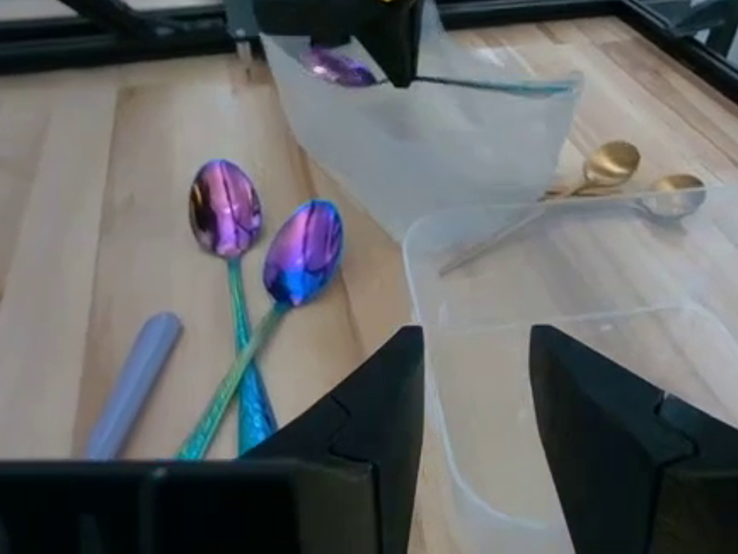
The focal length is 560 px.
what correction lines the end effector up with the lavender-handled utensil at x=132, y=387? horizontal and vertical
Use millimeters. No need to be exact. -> 153 mm to the left, 97 mm down
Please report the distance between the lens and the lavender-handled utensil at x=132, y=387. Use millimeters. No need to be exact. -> ~261 mm
